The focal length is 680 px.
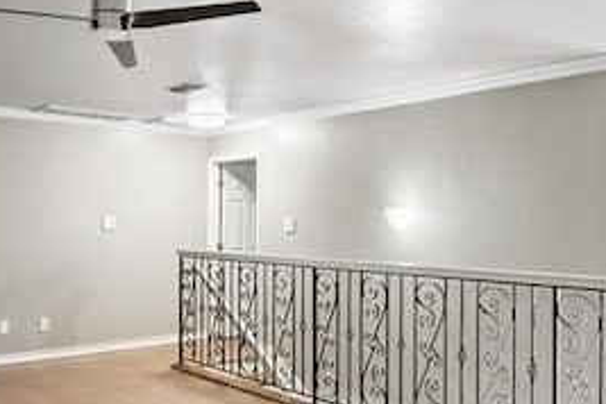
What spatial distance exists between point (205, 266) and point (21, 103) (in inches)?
98.3

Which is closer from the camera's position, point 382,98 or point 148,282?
point 382,98

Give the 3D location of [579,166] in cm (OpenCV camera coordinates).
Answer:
(189, -23, 502)

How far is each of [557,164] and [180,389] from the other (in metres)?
3.35

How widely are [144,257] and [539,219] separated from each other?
4227 mm

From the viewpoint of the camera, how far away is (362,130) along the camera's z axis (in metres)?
6.53

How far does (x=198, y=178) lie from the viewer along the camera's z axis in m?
8.09

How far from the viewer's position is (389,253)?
622 cm

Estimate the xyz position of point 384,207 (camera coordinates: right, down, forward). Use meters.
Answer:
(0.70, 0.06, 6.28)

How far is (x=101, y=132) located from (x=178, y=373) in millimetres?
2759

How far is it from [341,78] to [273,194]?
87.4 inches

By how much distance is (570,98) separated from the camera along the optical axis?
5095 millimetres

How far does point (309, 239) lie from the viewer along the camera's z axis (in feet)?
23.0

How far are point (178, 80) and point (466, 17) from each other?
7.79 feet

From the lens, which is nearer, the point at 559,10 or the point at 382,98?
the point at 559,10

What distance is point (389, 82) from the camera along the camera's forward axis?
5.66m

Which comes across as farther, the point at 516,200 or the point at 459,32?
the point at 516,200

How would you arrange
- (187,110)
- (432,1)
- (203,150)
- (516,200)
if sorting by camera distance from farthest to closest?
(203,150)
(187,110)
(516,200)
(432,1)

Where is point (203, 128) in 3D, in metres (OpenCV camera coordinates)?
(-1.20, -0.85, 7.94)

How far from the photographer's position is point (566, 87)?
16.8ft

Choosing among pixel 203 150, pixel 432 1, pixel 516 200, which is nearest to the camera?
pixel 432 1

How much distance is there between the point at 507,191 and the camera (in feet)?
17.8

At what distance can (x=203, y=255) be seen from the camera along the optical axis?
6.03 metres
